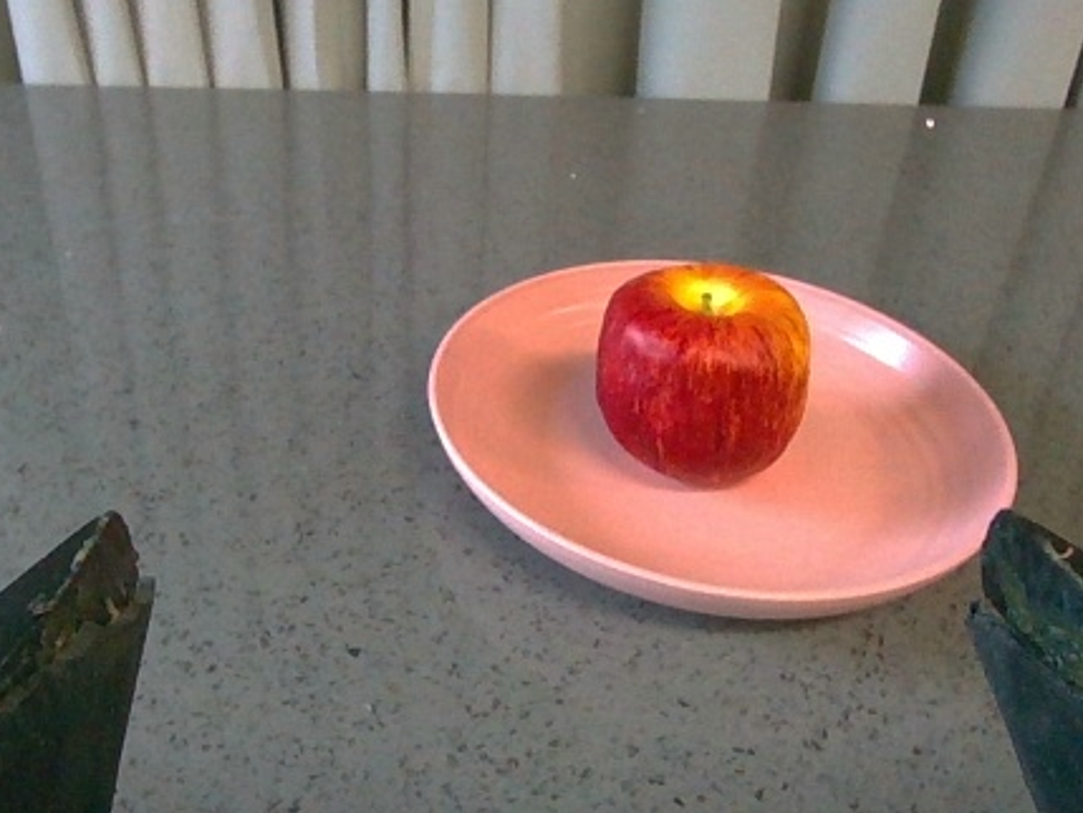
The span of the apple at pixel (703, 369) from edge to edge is 7 cm.
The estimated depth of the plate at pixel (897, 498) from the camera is 33 cm.
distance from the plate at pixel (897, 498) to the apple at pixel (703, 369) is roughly 9 cm
